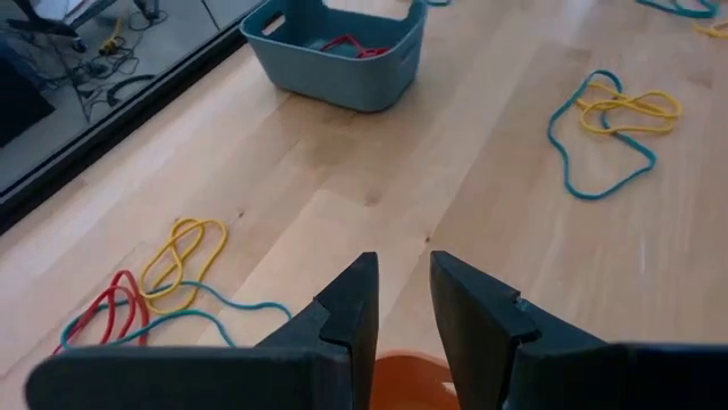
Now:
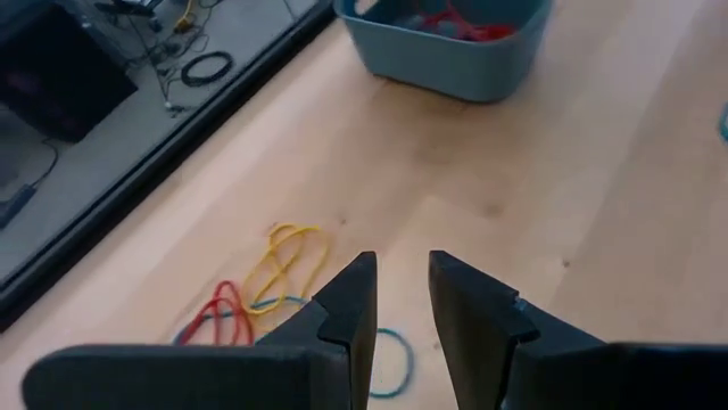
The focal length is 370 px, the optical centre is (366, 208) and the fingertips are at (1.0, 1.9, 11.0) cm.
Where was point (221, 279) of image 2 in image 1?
[120, 269]
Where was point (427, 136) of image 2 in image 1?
[322, 140]
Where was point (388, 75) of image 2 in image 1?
[291, 89]
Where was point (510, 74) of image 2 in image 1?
[390, 87]
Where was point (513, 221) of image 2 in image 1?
[389, 208]
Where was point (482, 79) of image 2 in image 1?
[368, 91]
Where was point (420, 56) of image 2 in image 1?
[312, 70]
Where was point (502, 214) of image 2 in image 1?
[379, 203]
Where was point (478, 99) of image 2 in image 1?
[367, 109]
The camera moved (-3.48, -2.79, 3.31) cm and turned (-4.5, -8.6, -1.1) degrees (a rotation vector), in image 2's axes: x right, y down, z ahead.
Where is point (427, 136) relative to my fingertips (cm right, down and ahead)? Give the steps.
In image 1: (322, 140)
Lens distortion: small
Corrected for the turn = (322, 140) rotated by (4.5, 8.6, 1.1) degrees = (379, 110)
Parallax in x = 379 - 427 = -48 px
Pixels from centre = 379 - 366 = 13 px
Depth = (focal length * move right - pixels from centre * move ahead) / parallax = (370 * (-3.48) - 13 * 3.31) / (-48) = (-1287.6 - 43.03) / (-48) = -1330.63 / (-48) = 27.7 cm
Right of the camera = (x - centre x) * depth / focal length = (427 - 366) * 27.7 / 370 = 4.6 cm
Down from the camera = (y - centre y) * depth / focal length = (136 - 208) * 27.7 / 370 = -5.4 cm
From the fingertips = (right, down, depth) - fingertips = (4.6, -5.4, 27.7) - (1.0, 1.9, 11.0) = (3.6, -7.3, 16.7) cm
Is that point where the fingertips would close? no
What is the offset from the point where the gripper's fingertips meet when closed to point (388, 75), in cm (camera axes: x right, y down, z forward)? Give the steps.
In image 1: (291, 89)
Lens distortion: small
Corrected for the turn = (291, 89) rotated by (4.5, 8.6, 1.1) degrees = (349, 58)
Parallax in x = 349 - 388 = -39 px
Pixels from centre = 349 - 366 = -17 px
Depth = (focal length * move right - pixels from centre * move ahead) / parallax = (370 * (-3.48) - (-17) * 3.31) / (-39) = (-1287.6 - (-56.27)) / (-39) = -1231.33 / (-39) = 31.6 cm
Right of the camera = (x - centre x) * depth / focal length = (388 - 366) * 31.6 / 370 = 1.9 cm
Down from the camera = (y - centre y) * depth / focal length = (75 - 208) * 31.6 / 370 = -11.4 cm
From the fingertips = (right, down, depth) - fingertips = (1.9, -11.4, 31.6) - (1.0, 1.9, 11.0) = (0.9, -13.3, 20.6) cm
Is that point where the fingertips would close? no
